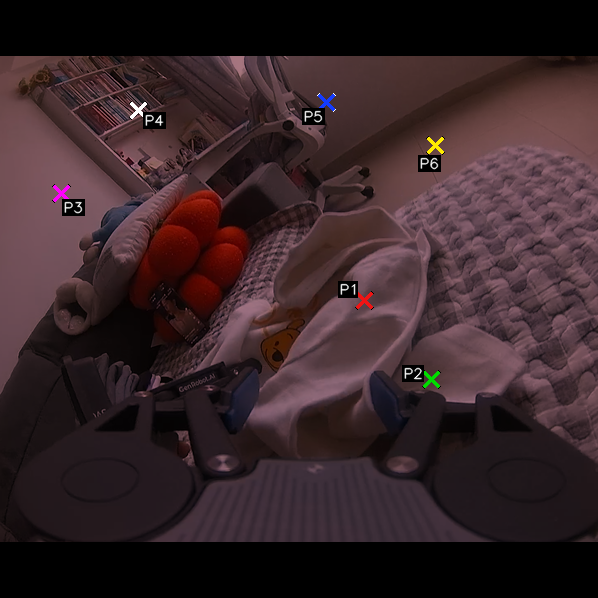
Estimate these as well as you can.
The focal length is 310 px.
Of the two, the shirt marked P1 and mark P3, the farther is mark P3.
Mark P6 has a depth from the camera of 1.39 m.
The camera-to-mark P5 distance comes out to 1.83 m.
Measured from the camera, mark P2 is 0.17 m away.
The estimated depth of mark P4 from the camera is 1.43 m.
